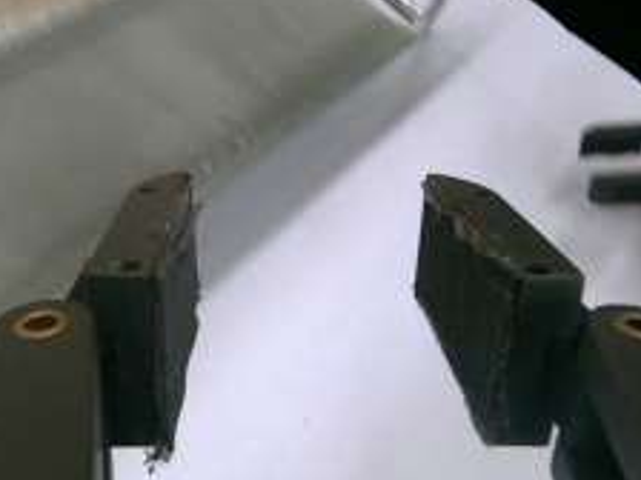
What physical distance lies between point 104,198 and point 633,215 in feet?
1.239

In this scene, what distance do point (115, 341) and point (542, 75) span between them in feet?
1.680

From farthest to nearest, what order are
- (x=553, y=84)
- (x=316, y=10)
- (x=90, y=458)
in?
(x=553, y=84) > (x=316, y=10) > (x=90, y=458)

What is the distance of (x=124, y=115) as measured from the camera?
0.369 m

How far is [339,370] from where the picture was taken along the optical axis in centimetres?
34.0

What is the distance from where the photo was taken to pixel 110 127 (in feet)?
1.188

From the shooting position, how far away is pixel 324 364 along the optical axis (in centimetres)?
33.9

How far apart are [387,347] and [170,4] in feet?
0.906

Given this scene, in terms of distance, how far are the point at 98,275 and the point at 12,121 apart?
1.037 ft

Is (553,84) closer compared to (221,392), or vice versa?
(221,392)

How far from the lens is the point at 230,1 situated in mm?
445

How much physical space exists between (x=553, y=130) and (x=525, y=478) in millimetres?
270

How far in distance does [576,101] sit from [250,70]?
274 millimetres

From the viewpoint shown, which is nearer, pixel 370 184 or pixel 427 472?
pixel 427 472

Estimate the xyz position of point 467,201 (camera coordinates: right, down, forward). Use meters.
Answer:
(0.023, -0.006, 0.099)

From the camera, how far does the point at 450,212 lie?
3.85 inches

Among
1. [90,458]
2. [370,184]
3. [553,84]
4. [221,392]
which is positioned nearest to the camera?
[90,458]

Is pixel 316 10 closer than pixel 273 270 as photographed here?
No

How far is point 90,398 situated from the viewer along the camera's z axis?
5.9 cm

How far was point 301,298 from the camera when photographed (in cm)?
35.2

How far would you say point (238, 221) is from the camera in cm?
36.3

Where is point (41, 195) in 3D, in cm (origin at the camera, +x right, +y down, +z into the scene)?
(-15.3, -2.4, 32.8)

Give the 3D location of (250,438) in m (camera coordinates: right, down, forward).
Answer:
(-0.035, 0.099, 0.307)
